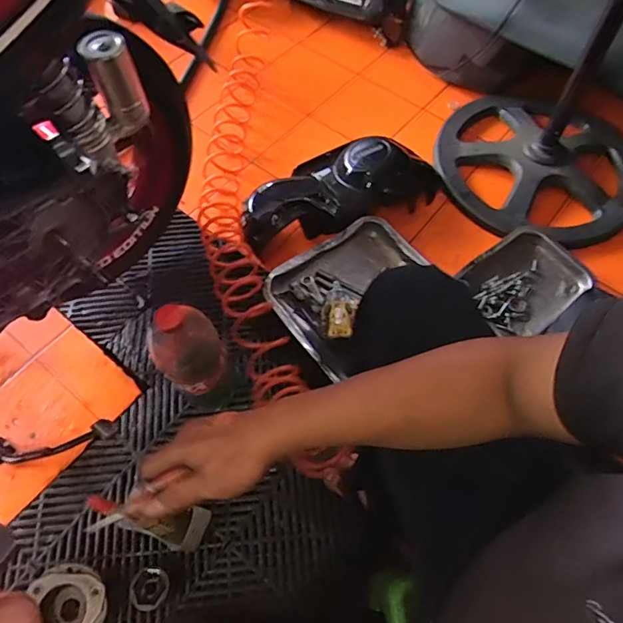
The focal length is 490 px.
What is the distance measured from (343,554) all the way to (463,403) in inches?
17.11

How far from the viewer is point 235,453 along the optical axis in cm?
39.0

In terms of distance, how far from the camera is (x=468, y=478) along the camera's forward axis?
2.049 feet

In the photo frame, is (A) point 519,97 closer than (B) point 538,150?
No

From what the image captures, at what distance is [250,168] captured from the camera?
108.5cm

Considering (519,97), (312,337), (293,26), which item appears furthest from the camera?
(293,26)

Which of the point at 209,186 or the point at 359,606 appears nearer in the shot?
the point at 359,606

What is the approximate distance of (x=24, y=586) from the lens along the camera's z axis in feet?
2.299

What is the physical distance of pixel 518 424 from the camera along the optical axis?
0.386 m

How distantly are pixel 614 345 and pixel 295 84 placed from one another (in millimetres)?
1188

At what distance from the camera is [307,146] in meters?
1.145

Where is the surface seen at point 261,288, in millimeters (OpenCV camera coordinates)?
(-96, -44, 926)

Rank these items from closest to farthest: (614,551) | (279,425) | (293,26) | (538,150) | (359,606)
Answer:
1. (614,551)
2. (279,425)
3. (359,606)
4. (538,150)
5. (293,26)

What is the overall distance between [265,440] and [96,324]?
2.071ft

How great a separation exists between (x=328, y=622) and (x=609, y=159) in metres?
1.101

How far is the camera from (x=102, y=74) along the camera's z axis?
0.564m

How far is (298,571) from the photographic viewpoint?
27.93 inches

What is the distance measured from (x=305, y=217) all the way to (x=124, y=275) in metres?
0.373

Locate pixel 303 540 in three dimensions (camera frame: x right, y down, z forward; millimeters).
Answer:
(-11, 344, 730)

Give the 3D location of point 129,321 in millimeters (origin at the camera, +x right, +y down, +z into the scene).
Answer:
(-338, 19, 905)

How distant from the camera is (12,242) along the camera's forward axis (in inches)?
24.52

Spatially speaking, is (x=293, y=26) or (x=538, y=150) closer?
(x=538, y=150)

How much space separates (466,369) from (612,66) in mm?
778
